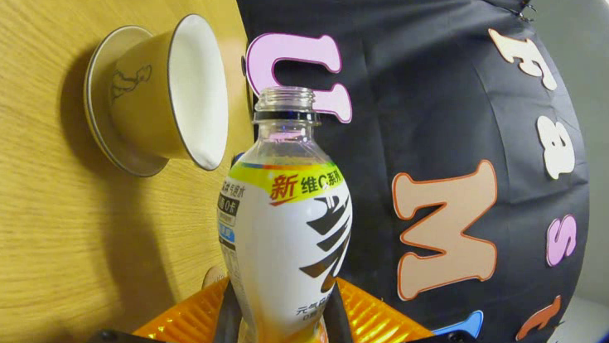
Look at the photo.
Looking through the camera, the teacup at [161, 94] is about 7.1cm away.
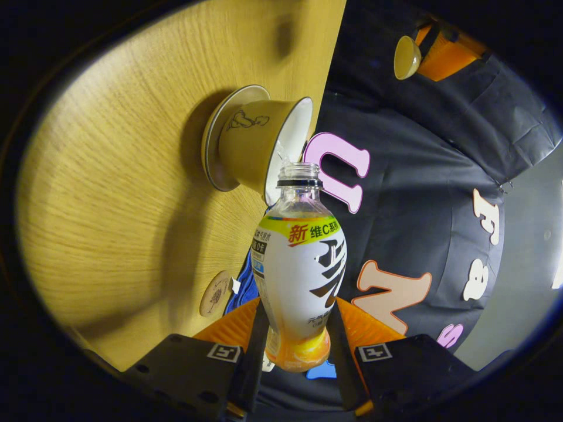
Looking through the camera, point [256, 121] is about 7.7cm away.
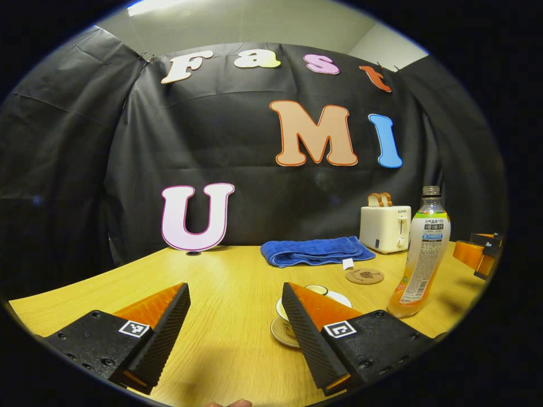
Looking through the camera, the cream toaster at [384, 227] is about 43.7cm away.
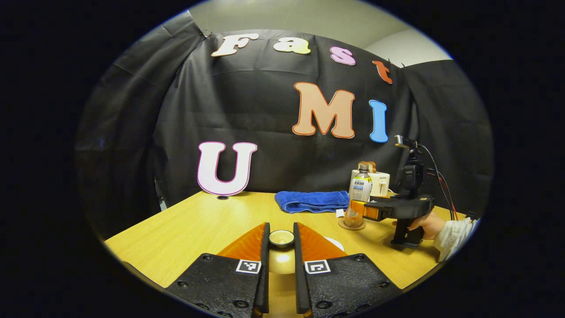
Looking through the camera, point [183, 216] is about 30.4cm away.
